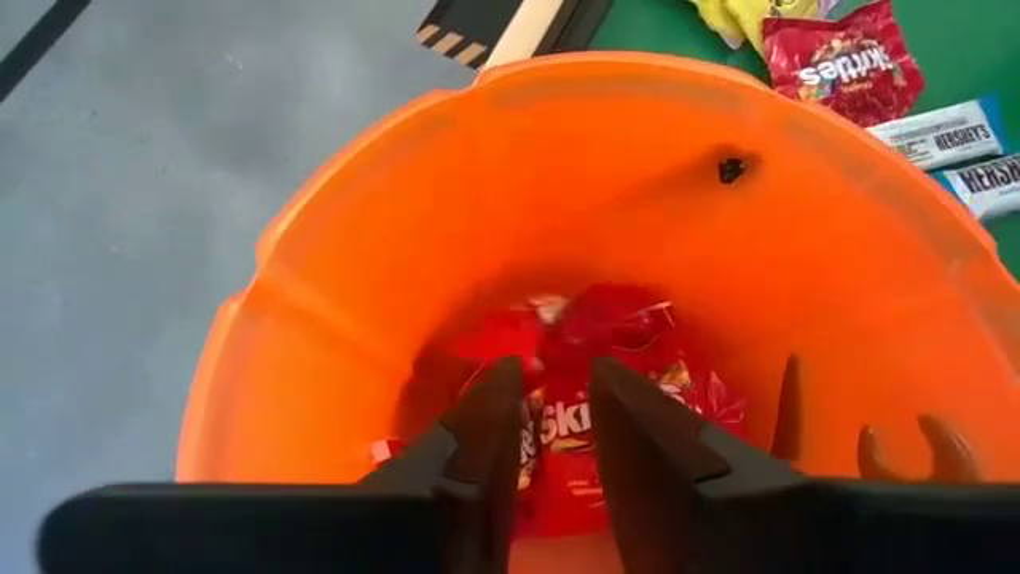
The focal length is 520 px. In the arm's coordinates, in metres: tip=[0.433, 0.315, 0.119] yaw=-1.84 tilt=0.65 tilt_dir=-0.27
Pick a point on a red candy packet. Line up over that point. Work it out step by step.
Red candy packet: pixel (840, 62)
Going straight down, the gripper lands at: (541, 413)
Offset right in the picture ≈ 0.161 m
Offset up in the picture ≈ 0.177 m
Picture right, in the arm's axes = (cos(yaw), sin(yaw)) = (cos(-1.84), sin(-1.84)) = (-0.266, -0.964)
Picture up, in the arm's axes = (-sin(yaw), cos(yaw)) = (0.964, -0.266)
Move = offset right × picture right + offset up × picture up = 0.161 × (-0.266, -0.964) + 0.177 × (0.964, -0.266) = (0.128, -0.202) m
New position = tip + move = (0.433, 0.315) + (0.128, -0.202) = (0.561, 0.113) m
Length of the move = √(0.128² + (-0.202)²) = 0.239 m
Lined up before moving (within 0.02 m)? 0.239 ≥ 0.02, so no
